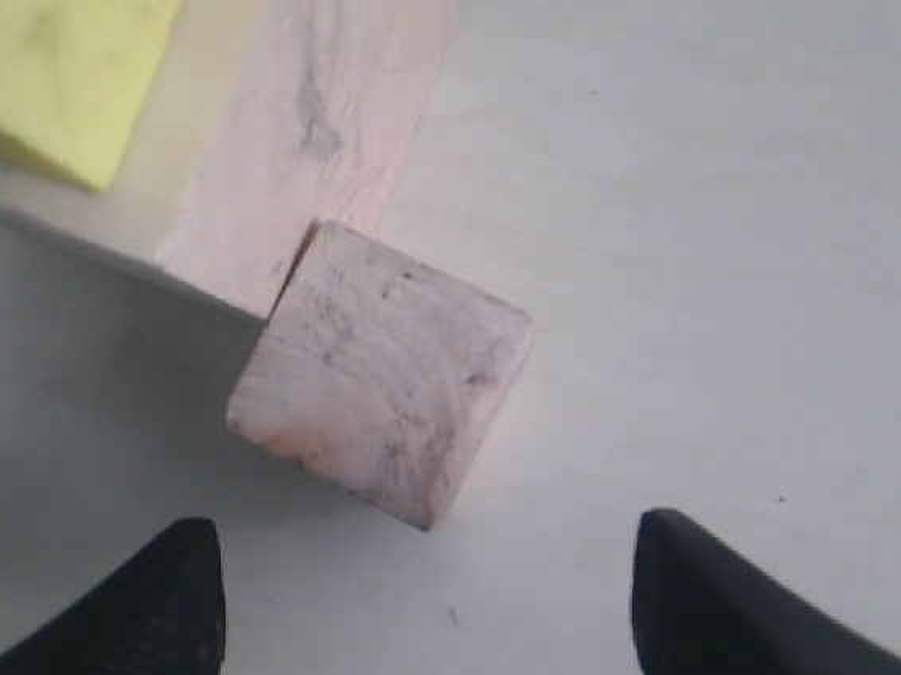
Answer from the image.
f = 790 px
**After rotating the image a quarter turn to the right, would the yellow cube at pixel <31, 83> sit above or below the small cube at pixel <380, 375>?
a: below b: above**
b

**Which of the yellow cube at pixel <31, 83> or the small cube at pixel <380, 375> could a straight wire from the camera reach using the shorter length?
a: the yellow cube b: the small cube**
a

**Would an on-camera flash light the small cube at pixel <380, 375> less strongly than the yellow cube at pixel <31, 83>?
a: yes b: no**
a

**If this photo were cropped to just its left half, would most of the yellow cube at pixel <31, 83> survive the crop?
a: no b: yes**
b

